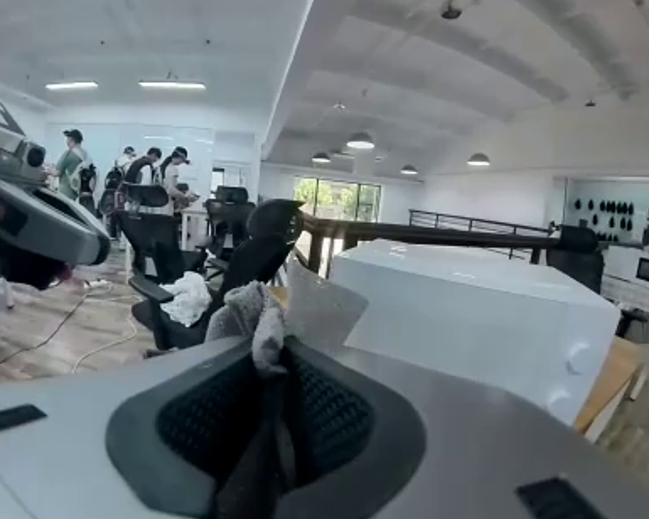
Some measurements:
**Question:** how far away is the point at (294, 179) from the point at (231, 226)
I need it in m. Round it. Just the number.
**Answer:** 3.6

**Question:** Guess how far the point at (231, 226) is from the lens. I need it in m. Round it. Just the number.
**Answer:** 2.6

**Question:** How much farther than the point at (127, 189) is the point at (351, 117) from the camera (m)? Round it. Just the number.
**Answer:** 4.5

